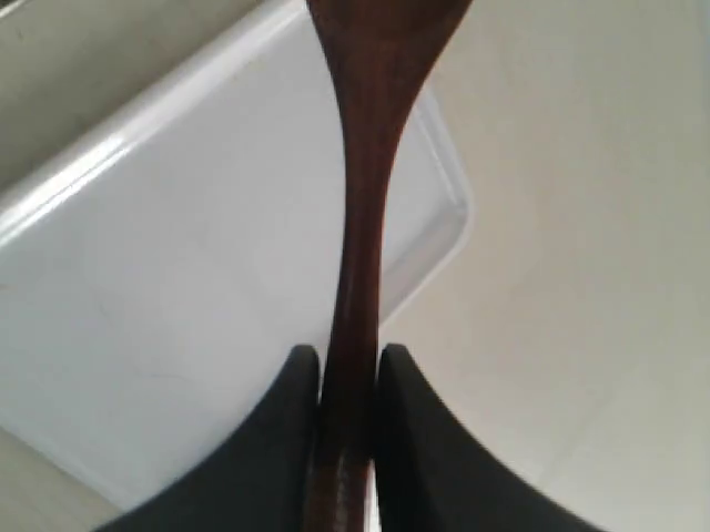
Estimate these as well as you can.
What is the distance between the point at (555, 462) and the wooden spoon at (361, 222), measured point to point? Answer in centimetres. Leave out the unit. 54.1
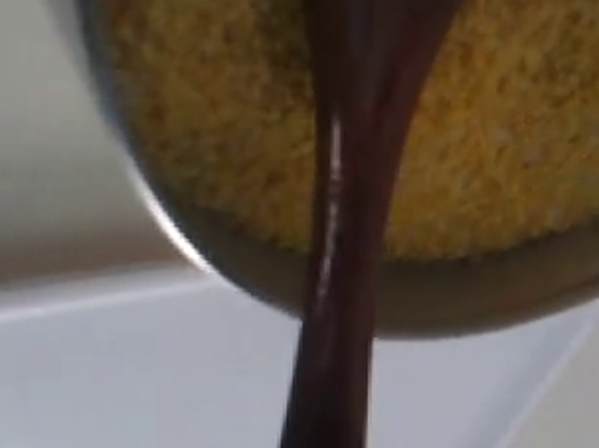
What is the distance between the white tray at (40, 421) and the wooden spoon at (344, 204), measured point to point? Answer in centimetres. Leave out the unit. 16.2
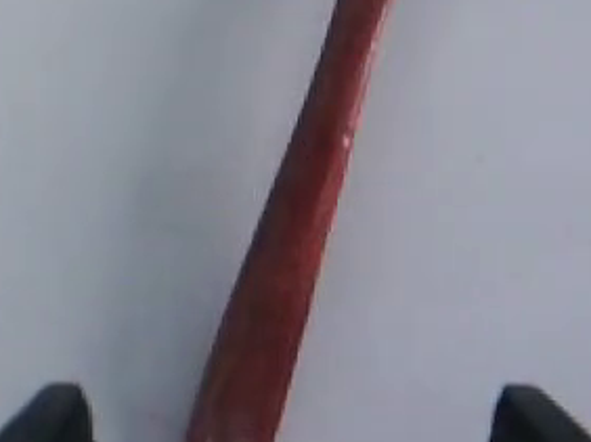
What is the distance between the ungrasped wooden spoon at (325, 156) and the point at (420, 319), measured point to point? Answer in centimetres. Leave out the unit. 3.6
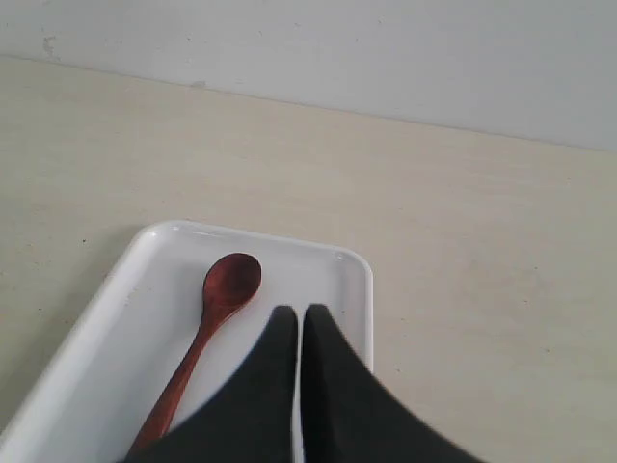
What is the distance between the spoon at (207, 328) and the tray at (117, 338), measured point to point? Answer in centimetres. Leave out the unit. 6.2
